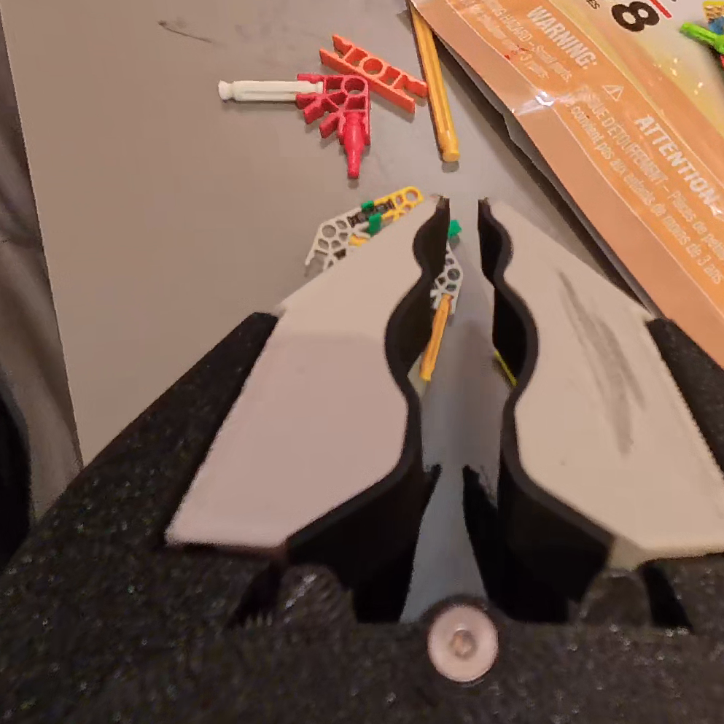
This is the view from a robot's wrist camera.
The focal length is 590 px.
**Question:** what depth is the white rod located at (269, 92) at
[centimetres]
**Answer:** About 19 centimetres from the camera.

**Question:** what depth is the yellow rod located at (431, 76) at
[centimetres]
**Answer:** About 18 centimetres from the camera.

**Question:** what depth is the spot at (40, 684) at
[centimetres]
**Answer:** About 6 centimetres from the camera.

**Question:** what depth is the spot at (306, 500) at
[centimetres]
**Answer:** About 7 centimetres from the camera.

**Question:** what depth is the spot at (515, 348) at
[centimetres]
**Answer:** About 10 centimetres from the camera.

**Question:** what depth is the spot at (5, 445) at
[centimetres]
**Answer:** About 28 centimetres from the camera.

